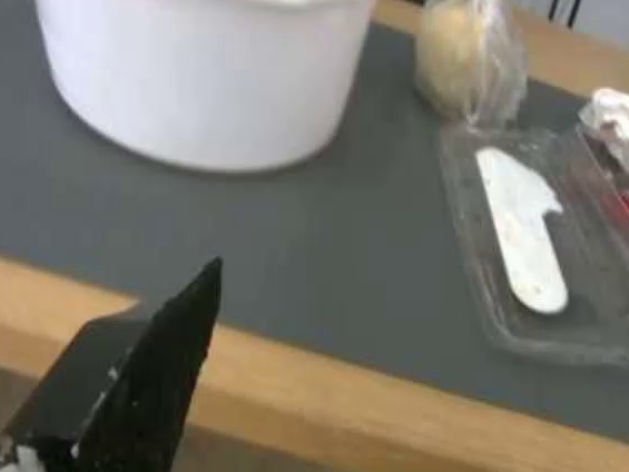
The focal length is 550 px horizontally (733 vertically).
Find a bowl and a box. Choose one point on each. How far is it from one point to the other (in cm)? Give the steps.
Bowl: pixel (198, 48), depth ≈ 25.7 cm
Box: pixel (564, 236), depth ≈ 36.8 cm
Gap across the image ≈ 21.9 cm
Depth gap = 36.8 − 25.7 = 11.1 cm
Straight-line distance = √(gap across the image² + depth gap²) = √(21.9² + 11.1²) = 24.6 cm
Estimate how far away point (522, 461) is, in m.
0.239
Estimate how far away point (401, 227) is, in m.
0.334
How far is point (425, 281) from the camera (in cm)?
30.7
